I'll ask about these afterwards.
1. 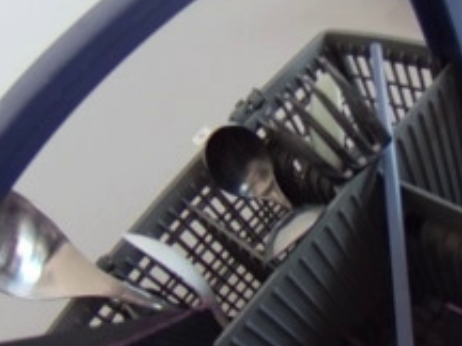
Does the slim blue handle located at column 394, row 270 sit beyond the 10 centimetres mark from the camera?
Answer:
Yes
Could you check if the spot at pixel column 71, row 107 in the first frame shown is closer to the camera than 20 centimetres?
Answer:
Yes
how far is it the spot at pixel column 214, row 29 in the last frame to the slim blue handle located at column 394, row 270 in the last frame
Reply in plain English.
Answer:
The segment joining the spot at pixel column 214, row 29 in the last frame and the slim blue handle located at column 394, row 270 in the last frame has a length of 45.7 centimetres.
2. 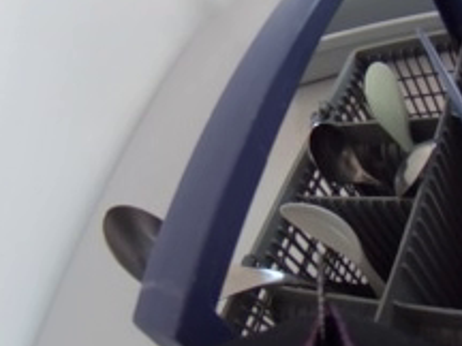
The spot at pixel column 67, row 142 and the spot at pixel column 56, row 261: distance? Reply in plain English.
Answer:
The 3D distance between the spot at pixel column 67, row 142 and the spot at pixel column 56, row 261 comes to 16.4 centimetres.
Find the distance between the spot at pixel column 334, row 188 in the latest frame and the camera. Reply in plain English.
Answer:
The spot at pixel column 334, row 188 in the latest frame appears at a camera distance of 24.2 centimetres.
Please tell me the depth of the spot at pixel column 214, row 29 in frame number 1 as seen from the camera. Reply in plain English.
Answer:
The distance from the camera to the spot at pixel column 214, row 29 in frame number 1 comes out to 55.9 centimetres.
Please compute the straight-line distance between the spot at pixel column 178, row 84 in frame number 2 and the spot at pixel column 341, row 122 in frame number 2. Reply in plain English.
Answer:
A string stretched from the spot at pixel column 178, row 84 in frame number 2 to the spot at pixel column 341, row 122 in frame number 2 would measure 53.8 centimetres.
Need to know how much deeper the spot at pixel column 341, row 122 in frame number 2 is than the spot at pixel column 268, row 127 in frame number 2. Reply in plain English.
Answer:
From the camera, the spot at pixel column 341, row 122 in frame number 2 is more distant than the spot at pixel column 268, row 127 in frame number 2 by 13.6 centimetres.
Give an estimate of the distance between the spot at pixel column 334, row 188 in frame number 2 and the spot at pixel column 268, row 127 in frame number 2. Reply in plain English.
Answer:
Measured in 3D, the distance from the spot at pixel column 334, row 188 in frame number 2 to the spot at pixel column 268, row 127 in frame number 2 is 14.0 centimetres.
